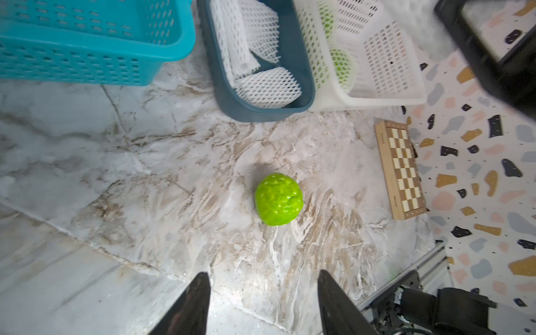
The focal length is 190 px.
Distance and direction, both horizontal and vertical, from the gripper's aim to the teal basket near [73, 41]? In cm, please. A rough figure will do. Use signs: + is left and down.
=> [13, -11]
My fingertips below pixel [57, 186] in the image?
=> yes
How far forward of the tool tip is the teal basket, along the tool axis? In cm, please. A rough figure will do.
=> 9
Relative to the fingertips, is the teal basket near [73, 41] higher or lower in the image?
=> higher
